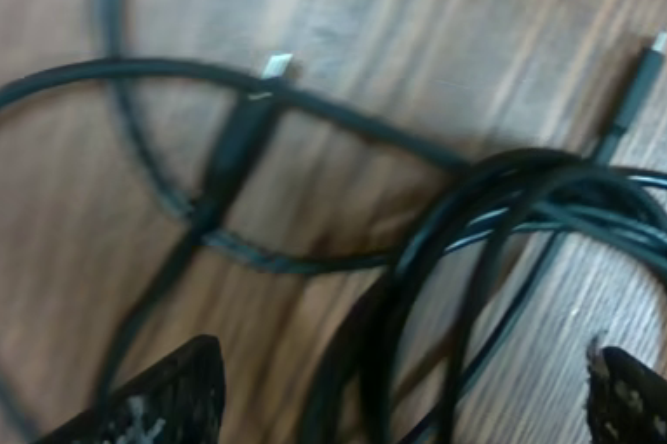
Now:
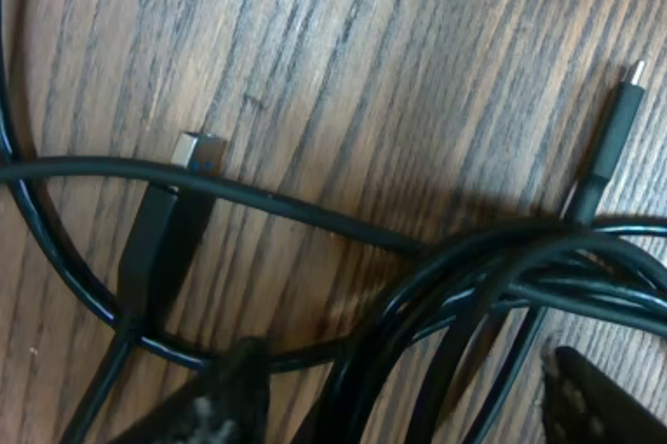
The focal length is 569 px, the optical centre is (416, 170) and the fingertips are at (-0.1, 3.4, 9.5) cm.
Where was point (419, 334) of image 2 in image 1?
[458, 243]
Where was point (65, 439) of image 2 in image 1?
[123, 325]
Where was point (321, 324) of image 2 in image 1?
[363, 238]
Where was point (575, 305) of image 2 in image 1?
[592, 230]
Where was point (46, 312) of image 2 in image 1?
[120, 204]
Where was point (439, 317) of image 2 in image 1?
[477, 230]
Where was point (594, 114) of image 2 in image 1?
[617, 76]
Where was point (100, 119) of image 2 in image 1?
[192, 34]
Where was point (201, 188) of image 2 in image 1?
[283, 96]
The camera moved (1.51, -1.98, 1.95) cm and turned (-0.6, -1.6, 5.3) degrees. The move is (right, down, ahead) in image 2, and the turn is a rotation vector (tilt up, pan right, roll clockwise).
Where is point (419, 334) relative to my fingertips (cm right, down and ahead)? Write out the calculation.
Match in image 1: (458, 243)
Lens distortion: small
Corrected for the turn = (458, 243) rotated by (0.6, 1.6, -5.3) degrees = (480, 232)
Shift in y = 232 − 334 = -102 px
Pixels from centre = 232 − 170 = 62 px
Depth = (focal length × move down − pixels from centre × move ahead) / shift = (569 × (-1.98) − 62 × 1.95) / (-102) = (-1126.62 − 120.9) / (-102) = -1247.52 / (-102) = 12.2 cm
Right of the camera = (x − centre x) × depth / focal length = (419 − 416) × 12.2 / 569 = 0.1 cm
Down from the camera = (y − centre y) × depth / focal length = (334 − 170) × 12.2 / 569 = 3.5 cm
Offset = (right, down, depth) − fingertips = (0.1, 3.5, 12.2) − (-0.1, 3.4, 9.5) = (0.2, 0.1, 2.7) cm
Between the fingers? no
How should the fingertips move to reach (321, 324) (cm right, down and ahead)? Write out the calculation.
Match in image 1: (363, 238)
Lens distortion: small
Corrected for the turn = (363, 238) rotated by (0.6, 1.6, -5.3) degrees = (385, 236)
Shift in y = 236 − 324 = -88 px
Pixels from centre = 236 − 170 = 66 px
Depth = (focal length × move down − pixels from centre × move ahead) / shift = (569 × (-1.98) − 66 × 1.95) / (-88) = (-1126.62 − 128.7) / (-88) = -1255.32 / (-88) = 14.3 cm
Right of the camera = (x − centre x) × depth / focal length = (321 − 416) × 14.3 / 569 = -2.4 cm
Down from the camera = (y − centre y) × depth / focal length = (324 − 170) × 14.3 / 569 = 3.9 cm
Offset = (right, down, depth) − fingertips = (-2.4, 3.9, 14.3) − (-0.1, 3.4, 9.5) = (-2.3, 0.5, 4.8) cm
Between the fingers? no
